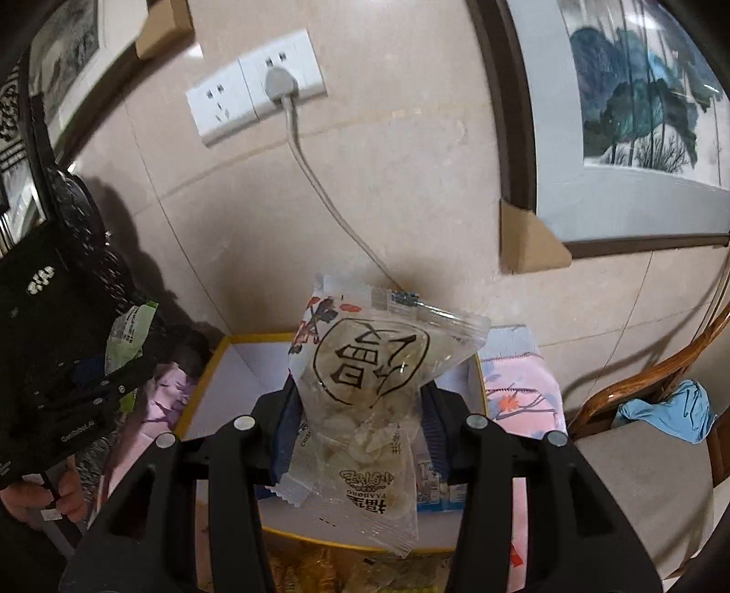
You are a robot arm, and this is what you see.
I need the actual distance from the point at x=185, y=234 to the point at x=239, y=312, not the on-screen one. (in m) Around 0.17 m.
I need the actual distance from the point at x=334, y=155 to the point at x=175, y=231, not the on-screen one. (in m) Around 0.28 m.
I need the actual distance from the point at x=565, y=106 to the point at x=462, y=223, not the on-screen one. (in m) Around 0.20 m.
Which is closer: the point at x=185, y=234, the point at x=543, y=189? The point at x=543, y=189.
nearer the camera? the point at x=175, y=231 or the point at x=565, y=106 The point at x=565, y=106.
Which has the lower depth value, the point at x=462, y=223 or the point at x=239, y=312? The point at x=462, y=223.
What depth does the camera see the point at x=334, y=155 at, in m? Around 0.29 m.
